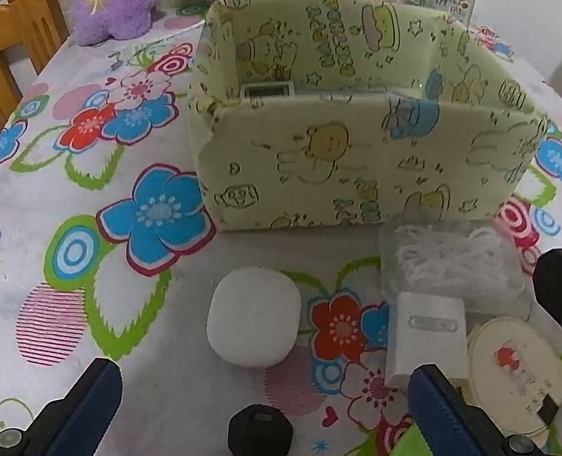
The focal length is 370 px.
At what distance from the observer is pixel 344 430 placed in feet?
0.522

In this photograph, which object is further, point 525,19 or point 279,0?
point 525,19

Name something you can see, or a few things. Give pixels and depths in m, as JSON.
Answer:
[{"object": "counter", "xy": [20, 261], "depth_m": 0.215}, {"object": "white case", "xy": [253, 317], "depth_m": 0.178}, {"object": "key", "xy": [258, 451], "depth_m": 0.148}]

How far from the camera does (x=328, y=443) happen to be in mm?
155

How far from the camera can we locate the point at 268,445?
0.149m

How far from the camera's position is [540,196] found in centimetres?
25.5

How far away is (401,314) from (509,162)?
11.3cm

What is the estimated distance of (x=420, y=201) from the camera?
0.207m

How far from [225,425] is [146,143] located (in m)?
0.225

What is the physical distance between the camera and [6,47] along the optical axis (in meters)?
0.433

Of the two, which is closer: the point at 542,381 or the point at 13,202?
the point at 542,381

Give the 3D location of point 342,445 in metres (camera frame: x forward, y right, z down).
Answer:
(0.154, 0.032, 0.105)

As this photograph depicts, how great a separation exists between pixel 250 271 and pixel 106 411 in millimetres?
113

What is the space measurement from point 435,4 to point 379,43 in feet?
0.834

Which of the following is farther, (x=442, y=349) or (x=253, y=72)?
(x=253, y=72)

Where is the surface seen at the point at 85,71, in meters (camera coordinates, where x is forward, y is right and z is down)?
(0.377, -0.237, -0.200)

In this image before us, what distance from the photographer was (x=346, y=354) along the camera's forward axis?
18.3cm

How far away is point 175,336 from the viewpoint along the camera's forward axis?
188 millimetres
